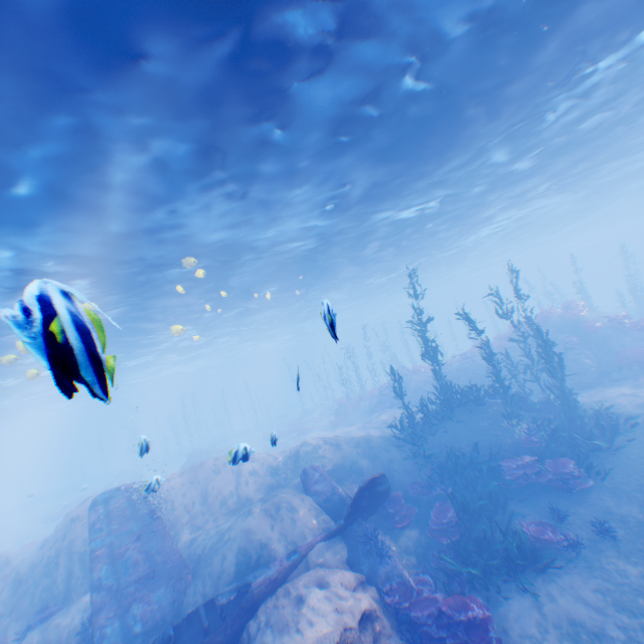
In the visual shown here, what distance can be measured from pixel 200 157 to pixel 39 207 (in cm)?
482

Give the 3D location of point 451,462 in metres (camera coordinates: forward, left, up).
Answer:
(12.13, -4.87, -5.29)

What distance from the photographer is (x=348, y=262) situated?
25266 mm

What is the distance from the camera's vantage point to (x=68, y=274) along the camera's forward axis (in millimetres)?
13328

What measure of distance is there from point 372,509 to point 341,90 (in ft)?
42.1

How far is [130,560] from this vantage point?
1031cm

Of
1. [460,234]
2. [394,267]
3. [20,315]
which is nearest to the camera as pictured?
[20,315]

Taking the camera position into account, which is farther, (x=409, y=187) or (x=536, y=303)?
(x=536, y=303)

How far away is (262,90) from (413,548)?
540 inches

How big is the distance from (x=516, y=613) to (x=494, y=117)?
15.6 m

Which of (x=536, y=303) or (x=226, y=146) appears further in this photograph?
(x=536, y=303)

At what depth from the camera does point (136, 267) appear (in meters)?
14.6

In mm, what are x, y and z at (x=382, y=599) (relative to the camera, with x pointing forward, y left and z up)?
(8477, -1603, -7298)

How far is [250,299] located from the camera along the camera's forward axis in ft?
86.8

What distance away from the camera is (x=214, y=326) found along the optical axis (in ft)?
105

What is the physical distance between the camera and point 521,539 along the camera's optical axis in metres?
9.38

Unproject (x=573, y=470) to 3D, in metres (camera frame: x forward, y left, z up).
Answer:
(10.48, -8.17, -4.83)

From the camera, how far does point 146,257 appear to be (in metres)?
14.1

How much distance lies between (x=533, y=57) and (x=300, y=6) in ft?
26.3

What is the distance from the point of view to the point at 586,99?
43.4 ft

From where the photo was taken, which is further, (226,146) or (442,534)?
(442,534)

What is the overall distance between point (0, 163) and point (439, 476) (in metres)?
16.0

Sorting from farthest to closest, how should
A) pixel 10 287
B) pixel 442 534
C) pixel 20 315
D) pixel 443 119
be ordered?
pixel 10 287
pixel 443 119
pixel 442 534
pixel 20 315
